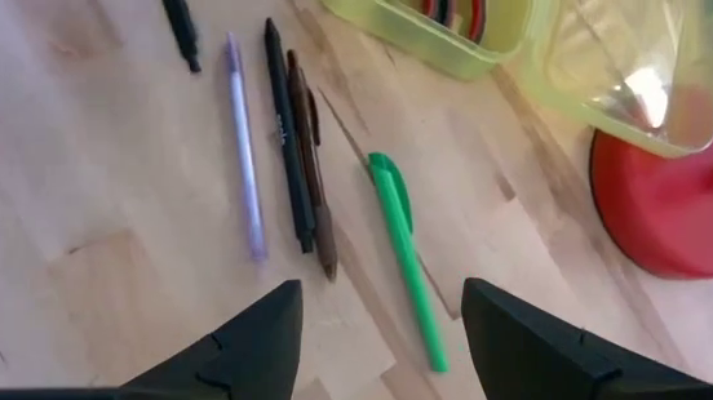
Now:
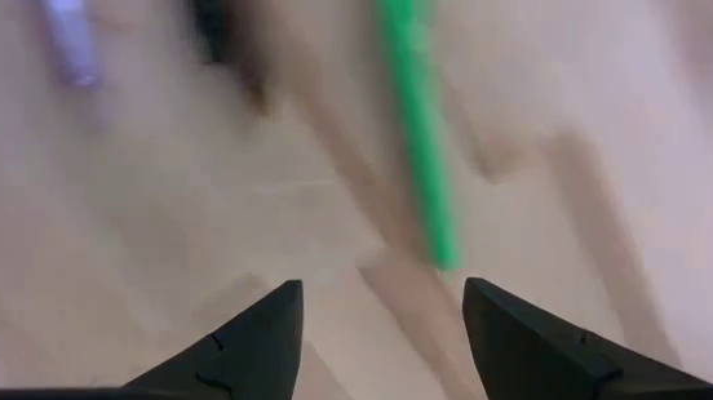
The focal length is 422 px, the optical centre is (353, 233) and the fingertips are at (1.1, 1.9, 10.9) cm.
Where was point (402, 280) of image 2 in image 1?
[407, 384]
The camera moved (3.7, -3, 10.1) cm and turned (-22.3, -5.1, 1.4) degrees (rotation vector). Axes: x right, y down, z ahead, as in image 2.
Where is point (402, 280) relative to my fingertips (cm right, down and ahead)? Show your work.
In image 1: (407, 384)
Lens distortion: small
With the camera's turn undone = (407, 384) rotated by (22.3, 5.1, -1.4) degrees = (443, 213)
Disparity in y = 213 - 280 = -67 px
Pixels from centre = 213 - 233 = -20 px
Depth = (focal length · move down - pixels from centre · move ahead) / disparity = (422 · (-3) - (-20) · 10.1) / (-67) = (-1266 - (-202)) / (-67) = -1064 / (-67) = 15.9 cm
Right of the camera = (x - centre x) · depth / focal length = (402 - 353) · 15.9 / 422 = 1.8 cm
Down from the camera = (y - centre y) · depth / focal length = (280 - 233) · 15.9 / 422 = 1.8 cm
Offset = (right, down, depth) - fingertips = (1.8, 1.8, 15.9) - (1.1, 1.9, 10.9) = (0.7, -0.1, 5.0) cm
Between the fingers? no
